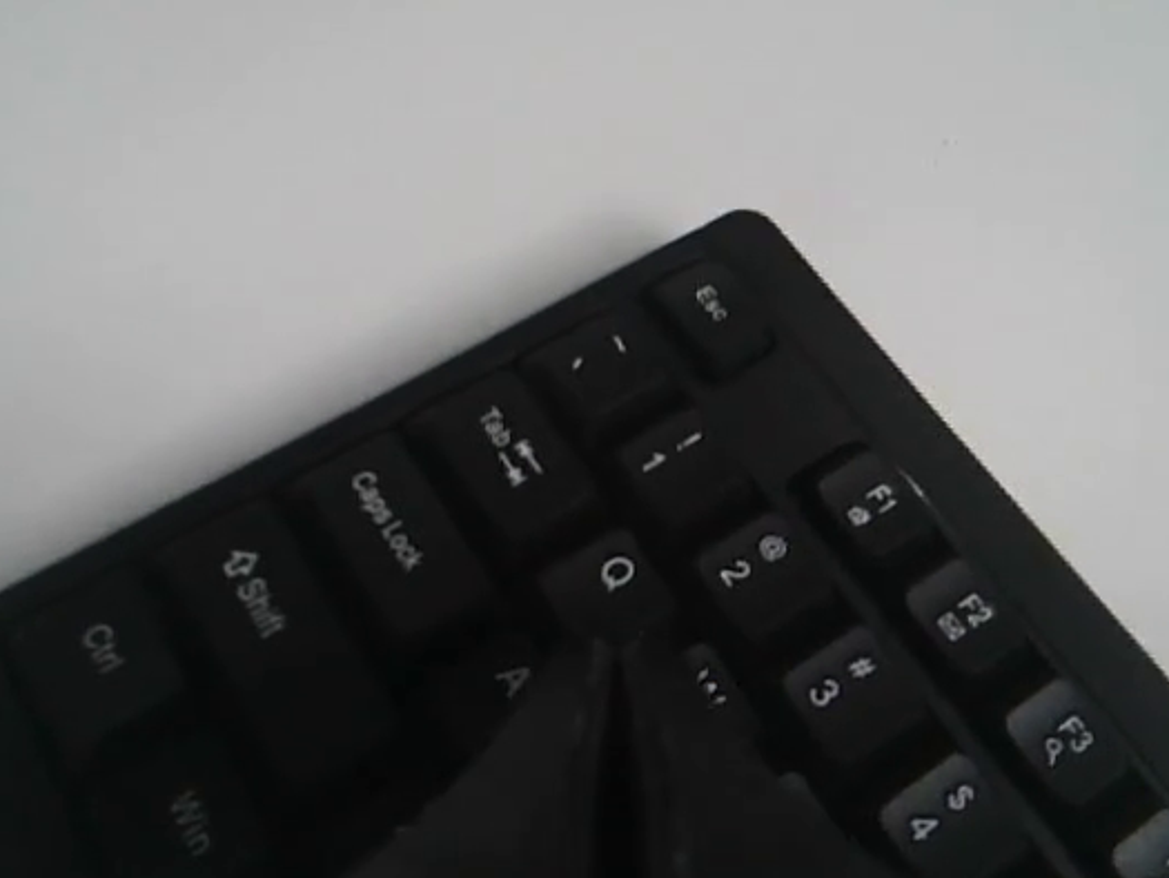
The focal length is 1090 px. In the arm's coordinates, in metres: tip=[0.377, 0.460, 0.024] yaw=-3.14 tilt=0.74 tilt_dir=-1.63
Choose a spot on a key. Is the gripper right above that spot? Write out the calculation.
Key: pixel (504, 685)
Where the gripper would land: (591, 798)
Error right in the image ~ -0.013 m
Error up in the image ~ 0.012 m
Image right, in the arm's axes = (cos(yaw), sin(yaw)) = (cos(-3.14), sin(-3.14)) = (-1.000, -0.002)
Image up, in the arm's axes = (-sin(yaw), cos(yaw)) = (0.002, -1.000)
Move = error right * image right + error up * image up = -0.013 * (-1.000, -0.002) + 0.012 * (0.002, -1.000) = (0.013, -0.012) m
Target = tip + move = (0.377, 0.460) + (0.013, -0.012) = (0.390, 0.448) m
Distance to move = sqrt(0.013**2 + (-0.012)**2) = 0.018 m
Lined up (within 0.02 m)? 0.018 < 0.02, so yes
